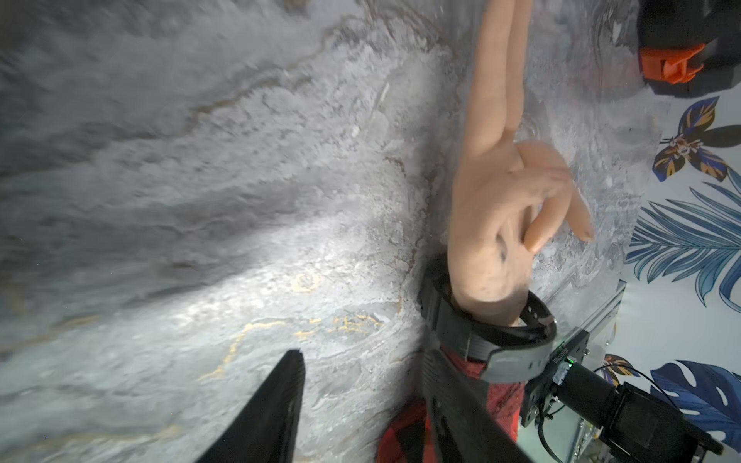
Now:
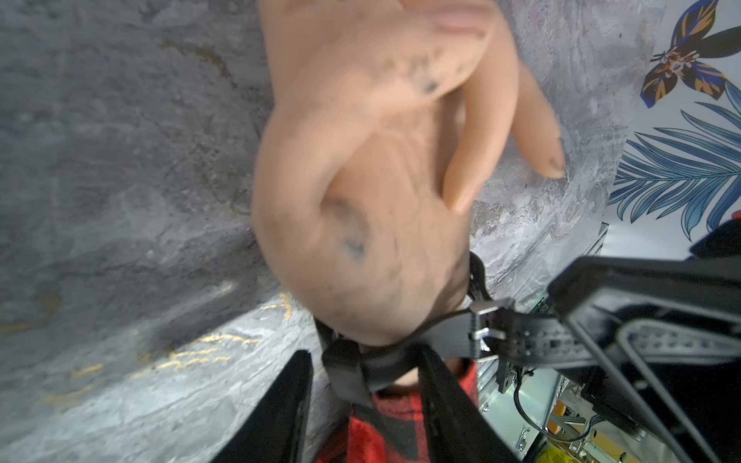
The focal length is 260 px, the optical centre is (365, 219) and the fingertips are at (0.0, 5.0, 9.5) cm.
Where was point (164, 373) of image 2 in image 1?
[340, 333]
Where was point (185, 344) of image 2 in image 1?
[352, 317]
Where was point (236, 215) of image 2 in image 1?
[389, 244]
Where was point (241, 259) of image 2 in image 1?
[386, 270]
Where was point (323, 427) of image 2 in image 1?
[399, 404]
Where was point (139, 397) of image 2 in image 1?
[326, 345]
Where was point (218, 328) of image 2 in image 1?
[367, 311]
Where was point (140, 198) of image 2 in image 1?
[358, 230]
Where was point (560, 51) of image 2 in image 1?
[581, 144]
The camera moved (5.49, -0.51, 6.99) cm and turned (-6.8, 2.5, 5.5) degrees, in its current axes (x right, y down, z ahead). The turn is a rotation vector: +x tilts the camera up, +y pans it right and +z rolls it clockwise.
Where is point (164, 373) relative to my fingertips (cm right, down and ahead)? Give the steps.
Match in image 1: (340, 333)
Lens distortion: small
Corrected for the turn = (340, 333) rotated by (6.8, -2.5, -5.5) degrees = (339, 301)
Shift in x = 339 - 164 = 175 px
Pixels from centre = 339 - 365 = -26 px
Depth = (focal length * move right - pixels from centre * move ahead) / shift = (260 * 5.49 - (-26) * 6.99) / 175 = (1427.4 - (-181.74)) / 175 = 1609.14 / 175 = 9.2 cm
Right of the camera ~ -7.1 cm
Down from the camera ~ 5.2 cm
Offset = (right, down, depth) - fingertips = (-7.1, 5.2, 9.2) - (0.0, 5.0, 9.5) = (-7.1, 0.2, -0.3) cm
Would the fingertips close on that exact spot? no
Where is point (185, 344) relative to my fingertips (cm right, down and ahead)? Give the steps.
Match in image 1: (352, 317)
Lens distortion: small
Corrected for the turn = (352, 317) rotated by (6.8, -2.5, -5.5) degrees = (349, 285)
Shift in x = 349 - 185 = 164 px
Pixels from centre = 349 - 365 = -16 px
Depth = (focal length * move right - pixels from centre * move ahead) / shift = (260 * 5.49 - (-16) * 6.99) / 164 = (1427.4 - (-111.84)) / 164 = 1539.24 / 164 = 9.4 cm
Right of the camera ~ -6.5 cm
Down from the camera ~ 4.3 cm
Offset = (right, down, depth) - fingertips = (-6.5, 4.3, 9.4) - (0.0, 5.0, 9.5) = (-6.5, -0.7, -0.1) cm
Would the fingertips close on that exact spot? no
